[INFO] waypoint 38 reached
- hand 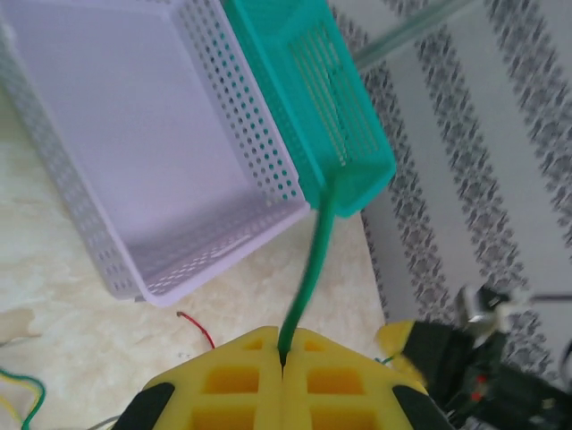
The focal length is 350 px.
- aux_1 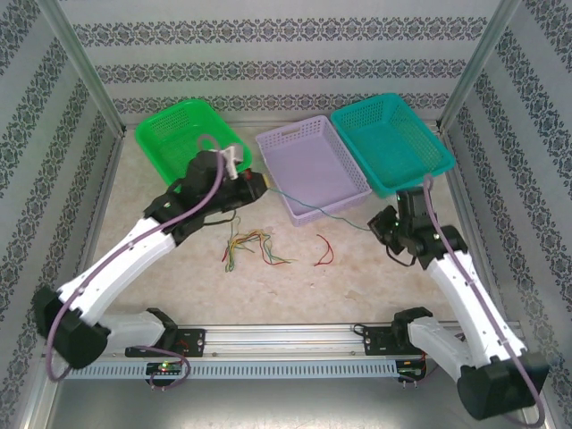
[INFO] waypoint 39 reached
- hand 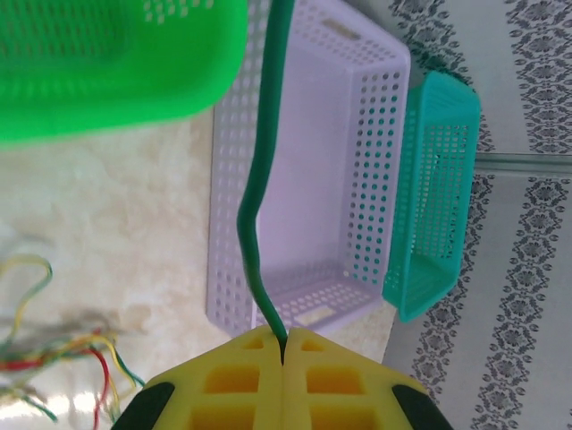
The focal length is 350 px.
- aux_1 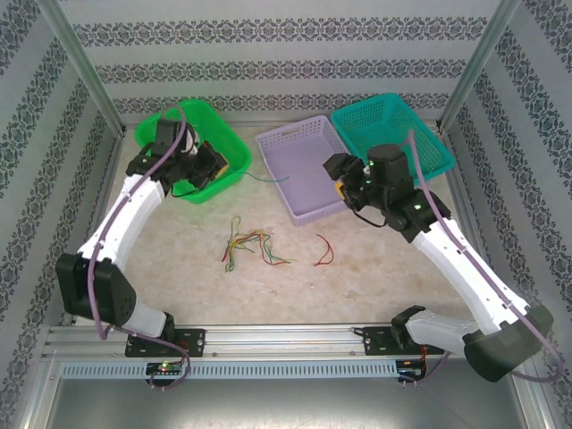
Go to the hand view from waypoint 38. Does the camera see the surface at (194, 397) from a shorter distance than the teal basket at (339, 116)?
Yep
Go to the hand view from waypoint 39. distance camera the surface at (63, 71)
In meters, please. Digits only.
0.241
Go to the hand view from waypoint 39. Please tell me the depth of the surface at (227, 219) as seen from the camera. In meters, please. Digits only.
0.329
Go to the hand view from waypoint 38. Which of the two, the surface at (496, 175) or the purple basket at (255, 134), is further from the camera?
surface at (496, 175)
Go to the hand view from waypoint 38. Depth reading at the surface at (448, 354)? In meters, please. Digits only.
0.310
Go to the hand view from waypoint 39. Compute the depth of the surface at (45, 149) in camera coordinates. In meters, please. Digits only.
0.244
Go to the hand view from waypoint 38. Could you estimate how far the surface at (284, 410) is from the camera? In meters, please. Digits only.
0.059
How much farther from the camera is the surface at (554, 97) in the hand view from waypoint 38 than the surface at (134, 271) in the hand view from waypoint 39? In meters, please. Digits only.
0.264
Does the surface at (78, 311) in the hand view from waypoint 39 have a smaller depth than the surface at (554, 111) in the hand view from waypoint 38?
Yep
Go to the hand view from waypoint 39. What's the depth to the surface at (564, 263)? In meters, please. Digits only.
0.660
